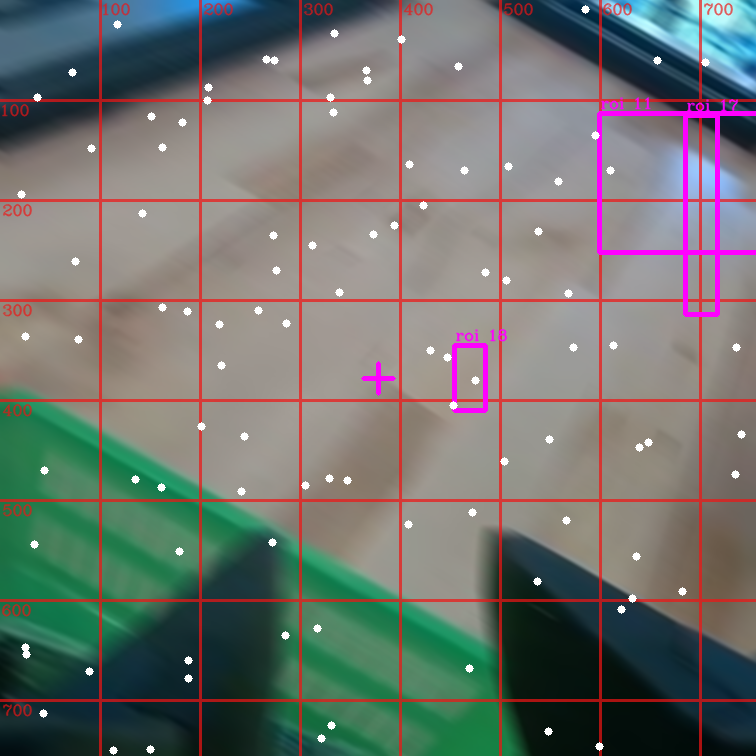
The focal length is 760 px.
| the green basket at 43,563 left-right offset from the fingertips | 89 millimetres left |
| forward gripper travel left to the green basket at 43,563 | 86 millimetres |
